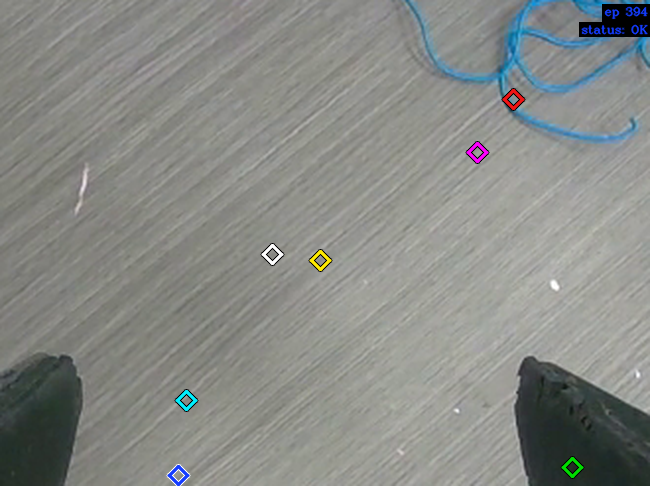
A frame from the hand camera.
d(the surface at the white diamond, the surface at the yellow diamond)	0.9 inches
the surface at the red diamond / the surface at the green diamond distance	12.1 inches
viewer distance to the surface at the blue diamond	14.5 inches
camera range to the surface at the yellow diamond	15.1 inches
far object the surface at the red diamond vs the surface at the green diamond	The surface at the red diamond
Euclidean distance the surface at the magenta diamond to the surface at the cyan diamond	7.5 inches
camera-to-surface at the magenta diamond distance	15.6 inches
